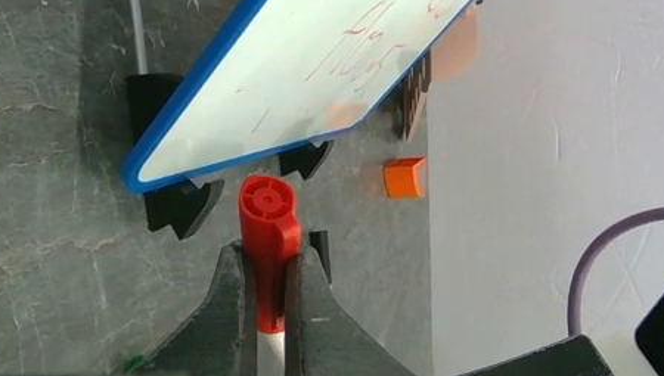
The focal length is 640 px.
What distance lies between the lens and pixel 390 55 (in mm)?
403

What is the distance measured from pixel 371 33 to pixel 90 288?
186 mm

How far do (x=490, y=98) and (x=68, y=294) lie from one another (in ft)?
2.48

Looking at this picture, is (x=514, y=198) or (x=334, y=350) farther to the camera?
(x=514, y=198)

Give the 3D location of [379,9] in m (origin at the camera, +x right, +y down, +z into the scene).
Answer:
(0.023, -0.087, 0.311)

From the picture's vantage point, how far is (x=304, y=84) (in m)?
0.31

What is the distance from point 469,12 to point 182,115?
0.34 meters

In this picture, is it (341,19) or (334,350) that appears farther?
(341,19)

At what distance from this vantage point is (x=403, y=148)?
74.9cm

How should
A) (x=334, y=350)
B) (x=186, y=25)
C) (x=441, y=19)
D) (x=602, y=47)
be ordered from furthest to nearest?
(x=602, y=47) > (x=441, y=19) > (x=186, y=25) > (x=334, y=350)

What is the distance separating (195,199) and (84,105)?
0.06 m

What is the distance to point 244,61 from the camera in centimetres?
22.8

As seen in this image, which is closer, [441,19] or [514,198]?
[441,19]

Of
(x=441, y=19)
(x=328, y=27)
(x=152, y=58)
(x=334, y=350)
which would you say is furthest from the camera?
(x=441, y=19)

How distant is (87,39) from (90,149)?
0.04m

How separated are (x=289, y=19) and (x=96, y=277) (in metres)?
0.13

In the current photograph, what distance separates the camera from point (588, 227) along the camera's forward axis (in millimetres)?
843

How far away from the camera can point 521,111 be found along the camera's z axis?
88.5cm

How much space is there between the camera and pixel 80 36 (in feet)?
0.81

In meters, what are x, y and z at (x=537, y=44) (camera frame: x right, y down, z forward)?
(0.278, -0.195, 0.888)

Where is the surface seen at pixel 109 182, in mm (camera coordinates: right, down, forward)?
(-94, -2, 262)

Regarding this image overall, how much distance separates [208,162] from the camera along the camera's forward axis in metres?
0.29

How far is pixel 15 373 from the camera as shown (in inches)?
8.33
